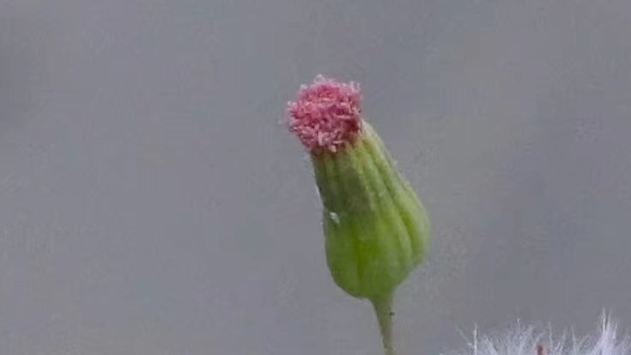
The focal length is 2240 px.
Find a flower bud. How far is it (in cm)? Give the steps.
Location: (357, 193)
Edges: (318, 77), (393, 290)
Span in the image = sqrt((393 - 318)^2 + (290 - 77)^2) = 226 px
Physical span ≈ 1.2 cm
Depth = focal length * physical span / span in the image = 2240 * 1.2 / 226 = 11.9 cm
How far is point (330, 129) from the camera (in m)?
0.114
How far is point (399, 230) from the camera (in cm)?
11.6
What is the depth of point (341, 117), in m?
0.114
